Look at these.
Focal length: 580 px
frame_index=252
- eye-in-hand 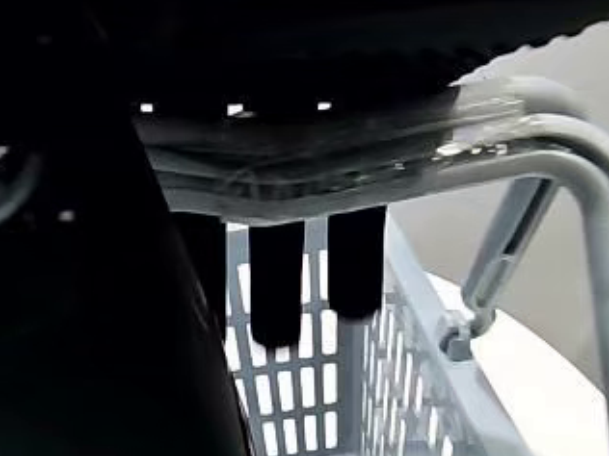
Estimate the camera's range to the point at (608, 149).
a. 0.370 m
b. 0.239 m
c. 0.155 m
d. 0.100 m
d.
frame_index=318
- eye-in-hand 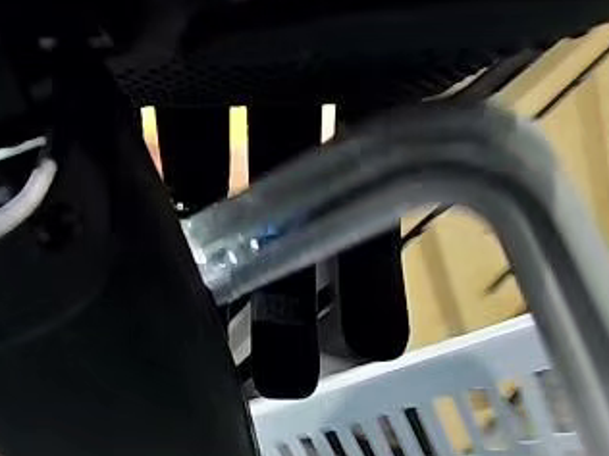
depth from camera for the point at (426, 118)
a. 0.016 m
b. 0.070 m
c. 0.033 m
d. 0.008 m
b.
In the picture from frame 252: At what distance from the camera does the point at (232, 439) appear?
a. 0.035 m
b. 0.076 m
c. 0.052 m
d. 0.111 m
b.
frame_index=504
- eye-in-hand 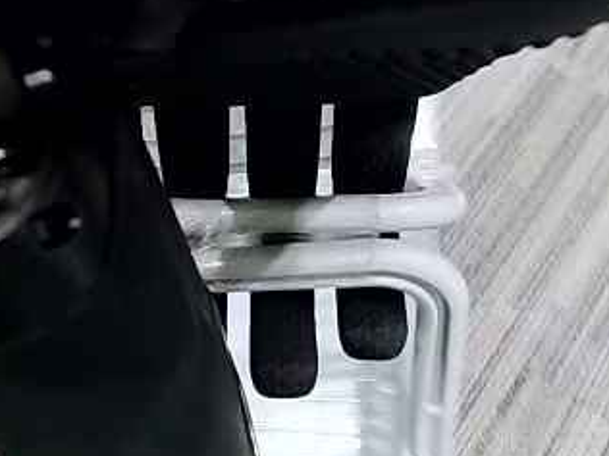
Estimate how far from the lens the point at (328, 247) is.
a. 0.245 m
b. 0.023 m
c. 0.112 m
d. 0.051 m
c.
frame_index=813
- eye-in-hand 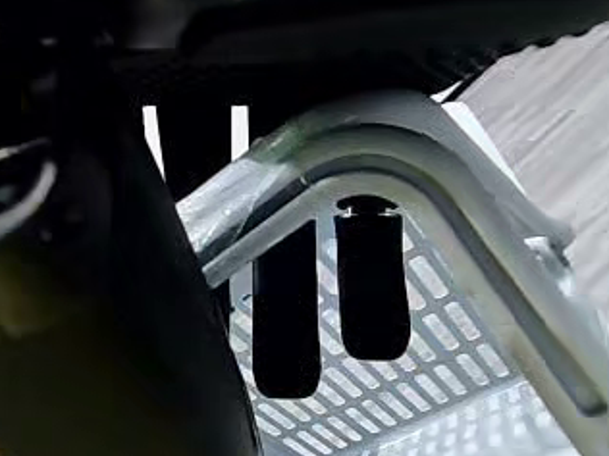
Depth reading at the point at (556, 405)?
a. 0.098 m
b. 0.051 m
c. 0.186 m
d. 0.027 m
a.
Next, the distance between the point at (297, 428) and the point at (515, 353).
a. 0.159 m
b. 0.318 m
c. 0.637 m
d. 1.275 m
b.
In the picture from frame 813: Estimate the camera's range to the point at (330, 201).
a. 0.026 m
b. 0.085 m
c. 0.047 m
b.
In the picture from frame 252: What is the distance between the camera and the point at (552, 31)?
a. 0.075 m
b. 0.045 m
a.
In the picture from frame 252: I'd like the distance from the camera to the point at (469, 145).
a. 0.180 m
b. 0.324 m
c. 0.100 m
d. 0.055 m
c.
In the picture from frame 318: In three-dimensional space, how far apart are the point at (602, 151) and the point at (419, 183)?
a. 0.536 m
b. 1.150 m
b.
